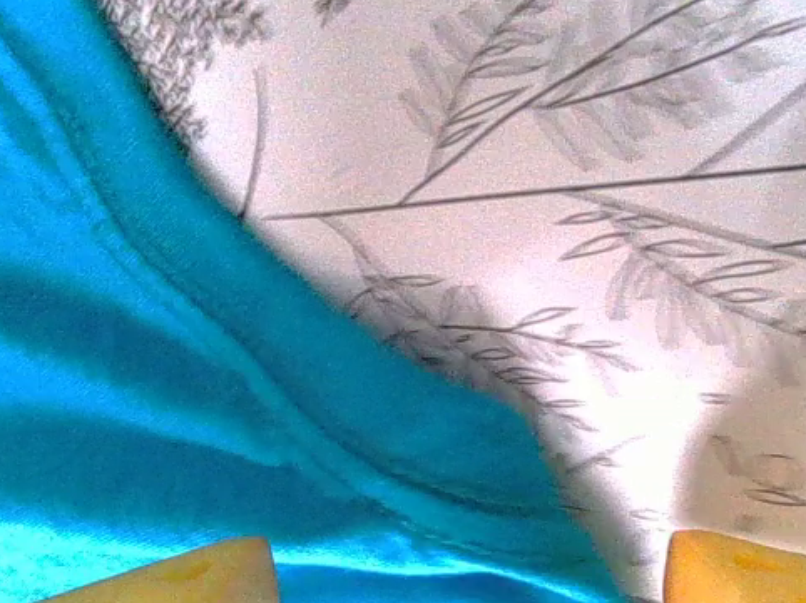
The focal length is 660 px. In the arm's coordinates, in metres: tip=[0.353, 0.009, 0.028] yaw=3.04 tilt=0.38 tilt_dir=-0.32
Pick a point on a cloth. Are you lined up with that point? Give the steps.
Cloth: pixel (144, 393)
Going straight down, the gripper lands at: (495, 521)
Error right in the image ≈ -0.067 m
Error up in the image ≈ 0.012 m
Image right, in the arm's axes = (cos(yaw), sin(yaw)) = (cos(3.04), sin(3.04)) = (-0.995, 0.101)
Image up, in the arm's axes = (-sin(yaw), cos(yaw)) = (-0.101, -0.995)
Move = error right * image right + error up * image up = -0.067 * (-0.995, 0.101) + 0.012 * (-0.101, -0.995) = (0.065, -0.019) m
New position = tip + move = (0.353, 0.009) + (0.065, -0.019) = (0.418, -0.010) m
Length of the move = sqrt(0.065^2 + (-0.019)^2) = 0.068 m
Lined up (within 0.02 m)? 0.068 >= 0.02, so no
